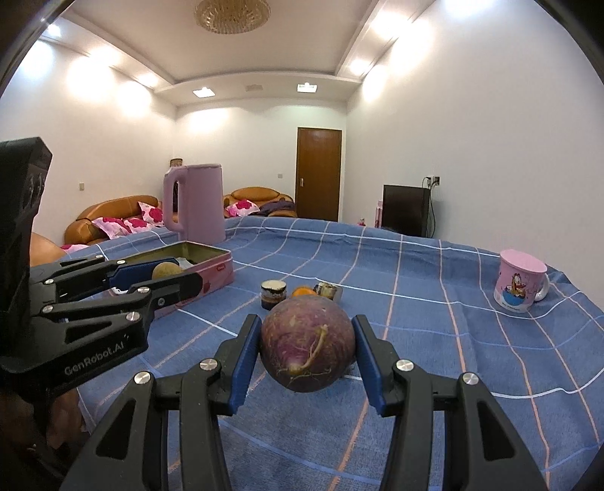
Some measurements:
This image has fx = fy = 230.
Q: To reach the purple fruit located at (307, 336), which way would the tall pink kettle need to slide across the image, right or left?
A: right
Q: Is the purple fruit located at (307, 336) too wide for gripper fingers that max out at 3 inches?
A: no
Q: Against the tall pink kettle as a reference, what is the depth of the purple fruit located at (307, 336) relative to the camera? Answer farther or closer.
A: closer
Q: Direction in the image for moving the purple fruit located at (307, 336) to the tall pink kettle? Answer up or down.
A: up
